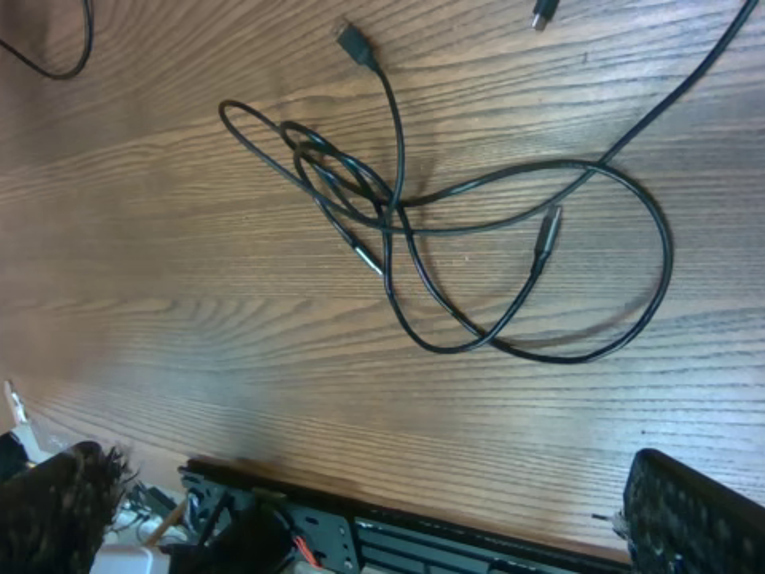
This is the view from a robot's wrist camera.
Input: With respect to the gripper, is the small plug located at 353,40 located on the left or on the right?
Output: left
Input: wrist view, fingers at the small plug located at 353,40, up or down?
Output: up
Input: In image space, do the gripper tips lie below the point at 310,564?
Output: no
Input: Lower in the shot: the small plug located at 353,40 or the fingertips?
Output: the fingertips
